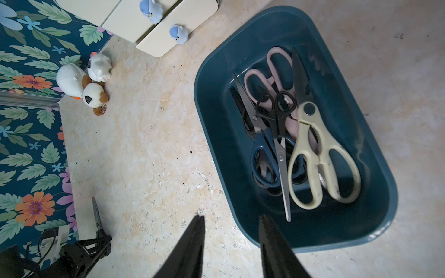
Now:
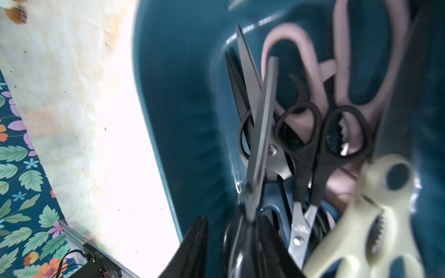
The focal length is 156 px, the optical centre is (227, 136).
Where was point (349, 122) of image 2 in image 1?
[286, 97]
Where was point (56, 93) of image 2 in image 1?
[116, 152]
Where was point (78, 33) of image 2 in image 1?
[142, 108]
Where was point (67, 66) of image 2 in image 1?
[129, 130]
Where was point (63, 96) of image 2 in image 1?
[121, 152]
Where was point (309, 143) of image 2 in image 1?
[271, 110]
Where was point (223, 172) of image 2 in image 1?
[237, 151]
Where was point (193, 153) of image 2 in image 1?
[220, 134]
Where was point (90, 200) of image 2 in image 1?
[127, 245]
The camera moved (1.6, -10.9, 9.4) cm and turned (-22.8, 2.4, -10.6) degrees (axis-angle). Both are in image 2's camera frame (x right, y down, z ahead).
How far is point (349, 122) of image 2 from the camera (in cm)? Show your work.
Match in image 1: (286, 97)
Lens distortion: small
Without the rotation = (286, 97) rotated by (22.8, -2.4, 10.6) degrees = (303, 36)
Parallax in y = 36 - 122 = -86 px
Pixels from centre = 36 - 136 = -100 px
Depth = (focal length × move down - pixels from centre × move ahead) / parallax = (156 × (-10.9) - (-100) × 9.4) / (-86) = (-1700.4 - (-940)) / (-86) = -760.4 / (-86) = 8.8 cm
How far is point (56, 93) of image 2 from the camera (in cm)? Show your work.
Match in image 1: (116, 152)
Lens distortion: small
Without the rotation = (116, 152) rotated by (22.8, -2.4, 10.6) degrees = (103, 64)
Parallax in x = 103 - 56 = 47 px
Pixels from centre = 103 - 227 = -124 px
Depth = (focal length × move right - pixels from centre × move ahead) / parallax = (156 × 1.6 - (-124) × 9.4) / 47 = (249.6 - (-1165.6)) / 47 = 1415.2 / 47 = 30.1 cm
